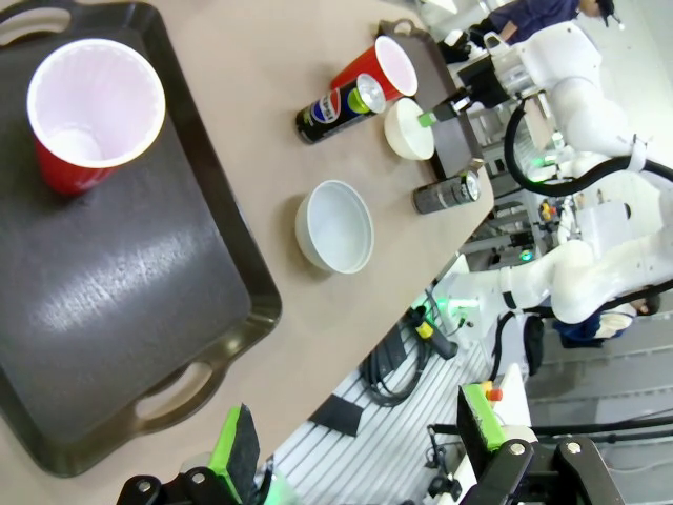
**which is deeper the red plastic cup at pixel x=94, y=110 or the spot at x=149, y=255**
spot at x=149, y=255

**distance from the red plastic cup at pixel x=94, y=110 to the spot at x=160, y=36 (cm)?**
13.7

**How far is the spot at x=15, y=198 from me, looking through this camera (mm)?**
230

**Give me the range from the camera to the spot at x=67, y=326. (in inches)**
10.2

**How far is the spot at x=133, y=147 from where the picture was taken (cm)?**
23.8

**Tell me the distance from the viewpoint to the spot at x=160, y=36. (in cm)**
32.0

